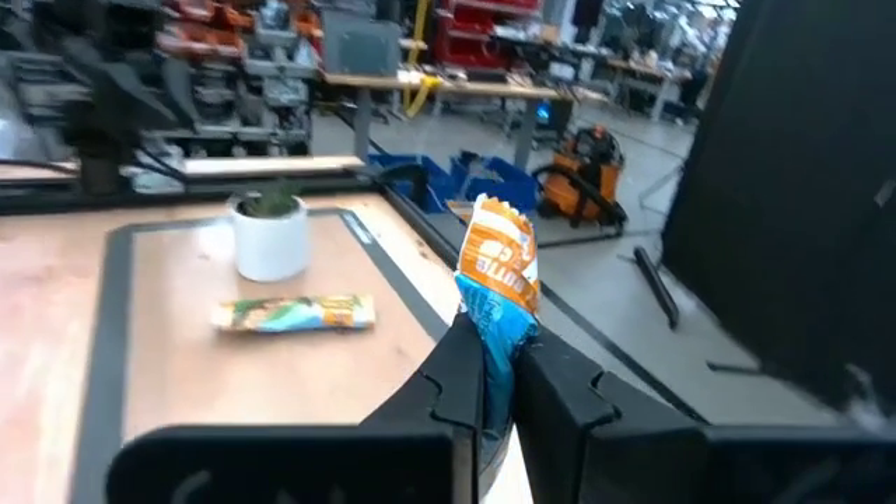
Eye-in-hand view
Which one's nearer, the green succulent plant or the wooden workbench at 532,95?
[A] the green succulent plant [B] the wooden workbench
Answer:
[A] the green succulent plant
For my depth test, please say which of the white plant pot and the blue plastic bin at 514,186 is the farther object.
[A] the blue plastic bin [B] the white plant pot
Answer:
[A] the blue plastic bin
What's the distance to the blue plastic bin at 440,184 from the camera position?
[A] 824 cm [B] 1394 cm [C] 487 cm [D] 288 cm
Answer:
[D] 288 cm
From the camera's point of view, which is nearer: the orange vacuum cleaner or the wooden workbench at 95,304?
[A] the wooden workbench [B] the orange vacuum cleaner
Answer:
[A] the wooden workbench
